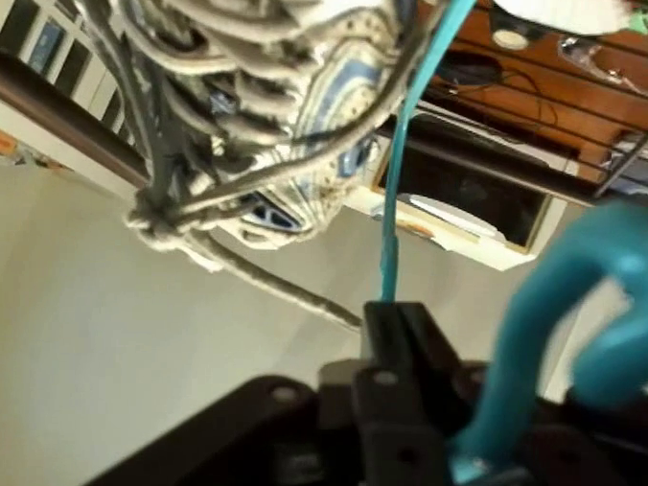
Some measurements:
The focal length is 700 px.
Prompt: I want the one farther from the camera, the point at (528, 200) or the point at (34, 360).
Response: point at (34, 360)

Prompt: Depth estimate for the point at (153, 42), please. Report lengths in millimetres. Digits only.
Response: 177

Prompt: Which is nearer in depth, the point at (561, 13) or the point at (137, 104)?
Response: point at (137, 104)

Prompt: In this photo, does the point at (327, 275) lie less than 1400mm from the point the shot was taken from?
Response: No.

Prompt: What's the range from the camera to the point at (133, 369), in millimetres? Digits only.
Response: 2348

